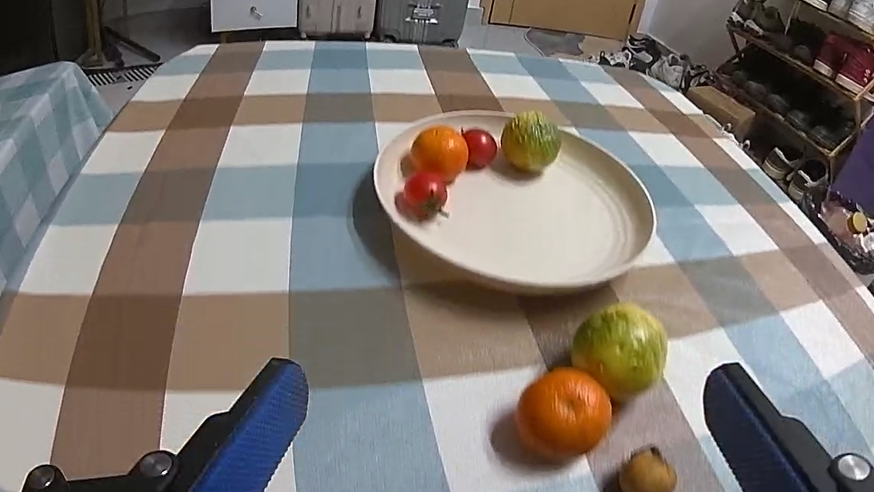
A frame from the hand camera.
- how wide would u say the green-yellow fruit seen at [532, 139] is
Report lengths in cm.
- 4.5 centimetres
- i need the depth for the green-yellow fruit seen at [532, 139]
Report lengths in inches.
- 13.9 inches
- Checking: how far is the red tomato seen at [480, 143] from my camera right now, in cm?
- 35.9 centimetres
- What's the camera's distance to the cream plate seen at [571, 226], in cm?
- 33.7 centimetres
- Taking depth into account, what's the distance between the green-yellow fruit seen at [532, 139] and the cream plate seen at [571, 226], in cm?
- 7.2 centimetres
